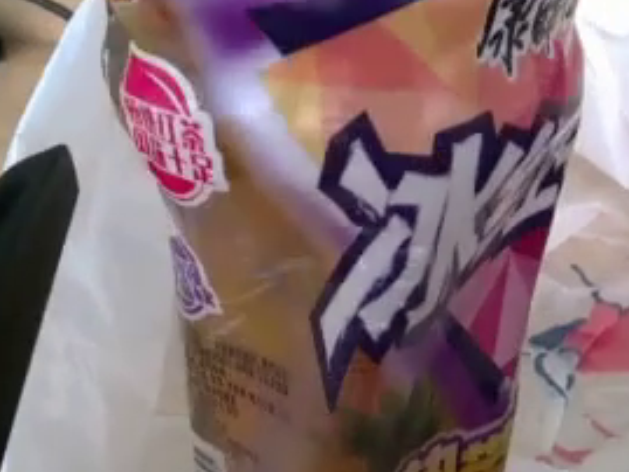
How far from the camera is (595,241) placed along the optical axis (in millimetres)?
267

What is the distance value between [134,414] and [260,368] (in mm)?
97

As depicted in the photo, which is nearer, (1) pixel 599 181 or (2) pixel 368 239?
(2) pixel 368 239

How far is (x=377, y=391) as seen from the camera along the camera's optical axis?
9.3cm

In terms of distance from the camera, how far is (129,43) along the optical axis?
0.08 m

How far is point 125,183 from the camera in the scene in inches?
7.30

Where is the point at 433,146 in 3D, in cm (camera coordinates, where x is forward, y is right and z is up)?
(7.4, 1.2, 0.9)

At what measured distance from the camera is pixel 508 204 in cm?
8.4

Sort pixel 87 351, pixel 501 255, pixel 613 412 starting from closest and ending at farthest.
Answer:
pixel 501 255 < pixel 87 351 < pixel 613 412

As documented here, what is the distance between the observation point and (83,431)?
5.78 inches

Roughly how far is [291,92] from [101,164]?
4.47 inches

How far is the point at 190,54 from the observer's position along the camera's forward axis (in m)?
0.07

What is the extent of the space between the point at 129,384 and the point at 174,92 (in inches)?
4.72

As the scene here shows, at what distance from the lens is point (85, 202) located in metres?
0.16

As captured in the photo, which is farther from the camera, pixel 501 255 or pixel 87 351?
pixel 87 351

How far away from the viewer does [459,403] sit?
9.9 centimetres

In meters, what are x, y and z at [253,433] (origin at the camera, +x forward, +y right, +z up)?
(0.105, -0.008, -0.027)

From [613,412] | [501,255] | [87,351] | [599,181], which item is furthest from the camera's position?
[599,181]

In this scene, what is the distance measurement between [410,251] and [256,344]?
24 mm

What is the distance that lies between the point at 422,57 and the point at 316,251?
2.3 cm

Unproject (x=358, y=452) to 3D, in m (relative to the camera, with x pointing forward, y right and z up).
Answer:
(0.100, 0.006, -0.028)

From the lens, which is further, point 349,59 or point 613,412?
point 613,412

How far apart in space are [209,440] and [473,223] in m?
0.06
